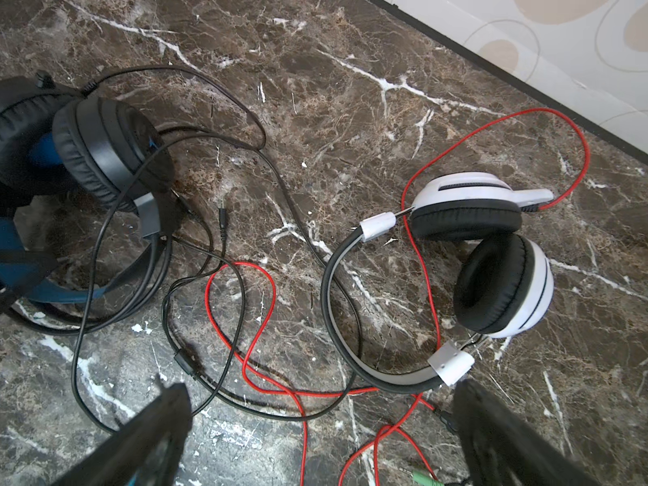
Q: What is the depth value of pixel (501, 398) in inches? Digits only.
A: 12.2
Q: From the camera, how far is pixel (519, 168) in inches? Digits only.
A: 13.9
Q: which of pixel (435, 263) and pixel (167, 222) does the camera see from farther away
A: pixel (435, 263)
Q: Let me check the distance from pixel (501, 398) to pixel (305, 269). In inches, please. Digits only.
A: 10.3
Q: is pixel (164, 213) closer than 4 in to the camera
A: No.
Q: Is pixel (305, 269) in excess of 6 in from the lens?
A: Yes.
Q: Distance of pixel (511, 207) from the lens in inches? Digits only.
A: 9.5
